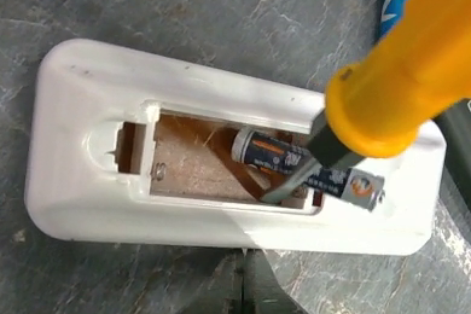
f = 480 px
With one ping from a sonar on the camera, would it pick up the echo off the screwdriver @ column 458, row 32 before the one off the white remote @ column 97, row 151?
(1) yes
(2) no
(1) yes
Moving from the battery @ column 266, row 151 to the screwdriver @ column 458, row 32, does the horizontal pixel coordinate increase?
(1) yes
(2) no
(1) yes
Moving leftward in the image from the white remote @ column 97, row 151, is the gripper heading toward or away from the screwdriver @ column 458, row 32?
(1) away from
(2) toward
(1) away from
If a laser pointer's dot moved from the battery @ column 266, row 151 to the white remote @ column 97, row 151 on a screen displaying this picture, would it travel right or left?
(1) right
(2) left
(2) left
Of the statements the screwdriver @ column 458, row 32 is nearer or the white remote @ column 97, row 151 is nearer, regarding closeness to the lens, which one holds?
(1) the white remote is nearer
(2) the screwdriver is nearer
(2) the screwdriver is nearer
